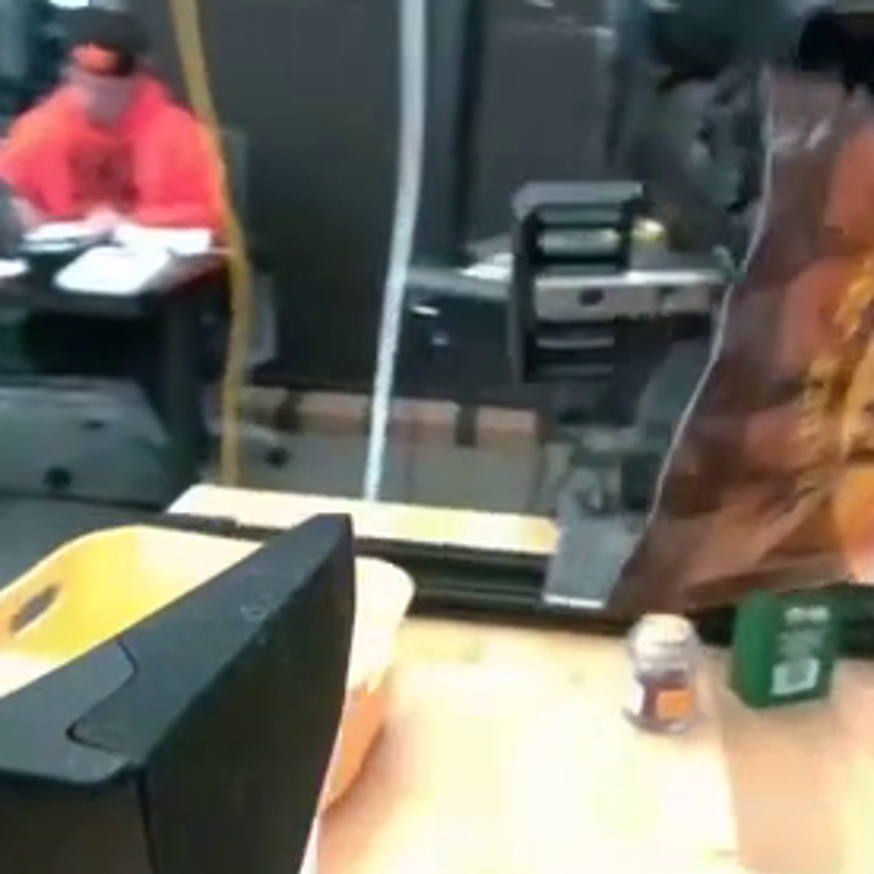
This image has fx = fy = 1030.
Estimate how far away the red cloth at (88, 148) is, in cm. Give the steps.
Real size: about 57.5 cm
Edge pixels: (2, 144), (217, 155)
Apparent size = sqrt((217 - 2)^2 + (155 - 144)^2) = 215 px
Distance from the camera = focal length * real size / apparent size = 1030 * 57.5 / 215 = 275.5 cm
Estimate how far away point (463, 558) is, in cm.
77.7
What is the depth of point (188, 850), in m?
0.065
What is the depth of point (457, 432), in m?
3.576
